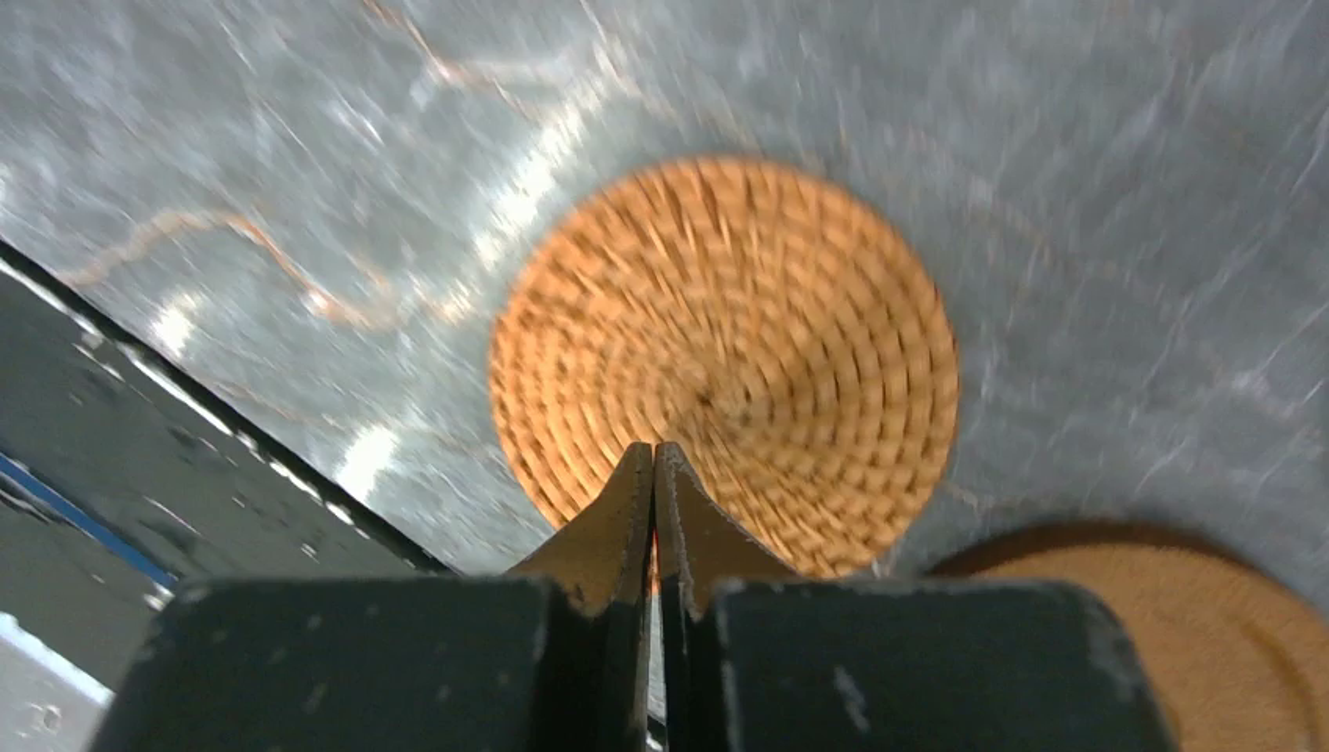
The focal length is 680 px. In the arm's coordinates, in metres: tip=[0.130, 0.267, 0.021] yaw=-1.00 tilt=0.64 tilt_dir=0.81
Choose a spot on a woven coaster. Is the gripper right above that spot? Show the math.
Woven coaster: at (721, 325)
Where the gripper would land: (668, 430)
Gap right in the picture ≈ 0.013 m
Gap up in the picture ≈ 0.028 m
Picture right, in the arm's axes = (cos(yaw), sin(yaw)) = (cos(-1.00), sin(-1.00)) = (0.540, -0.841)
Picture up, in the arm's axes = (-sin(yaw), cos(yaw)) = (0.841, 0.540)
Move = gap right · picture right + gap up · picture up = 0.013 · (0.540, -0.841) + 0.028 · (0.841, 0.540) = (0.031, 0.004) m
Target = tip + move = (0.130, 0.267) + (0.031, 0.004) = (0.161, 0.271) m
Distance to move = √(0.031² + 0.004²) = 0.031 m
Lined up (within 0.02 m)? 0.031 ≥ 0.02, so no
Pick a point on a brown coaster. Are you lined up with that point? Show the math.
Brown coaster: at (1229, 638)
Where the gripper would land: (668, 430)
Gap right in the picture ≈ 0.126 m
Gap up in the picture ≈ -0.038 m
Picture right, in the arm's axes = (cos(yaw), sin(yaw)) = (cos(-1.00), sin(-1.00)) = (0.540, -0.841)
Picture up, in the arm's axes = (-sin(yaw), cos(yaw)) = (0.841, 0.540)
Move = gap right · picture right + gap up · picture up = 0.126 · (0.540, -0.841) + (-0.038) · (0.841, 0.540) = (0.036, -0.126) m
Target = tip + move = (0.130, 0.267) + (0.036, -0.126) = (0.166, 0.141) m
Distance to move = √(0.036² + (-0.126)²) = 0.131 m
Lined up (within 0.02 m)? 0.131 ≥ 0.02, so no
